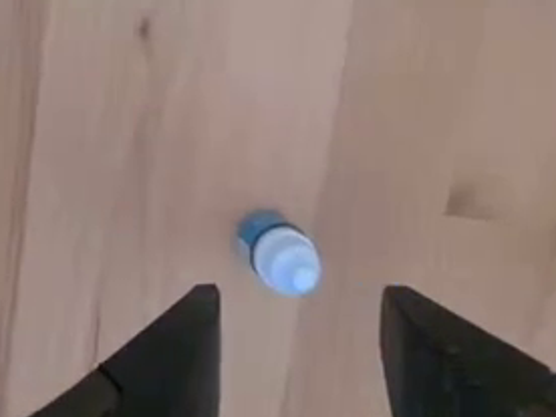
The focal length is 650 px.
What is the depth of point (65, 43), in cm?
19.4
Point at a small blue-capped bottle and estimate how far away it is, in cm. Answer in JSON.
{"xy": [281, 252], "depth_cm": 18.3}
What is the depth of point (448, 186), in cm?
22.4
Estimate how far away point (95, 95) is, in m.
0.20
